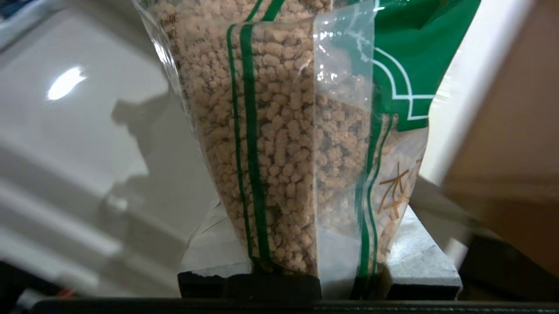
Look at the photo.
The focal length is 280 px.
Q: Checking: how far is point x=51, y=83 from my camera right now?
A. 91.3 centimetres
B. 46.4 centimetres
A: B
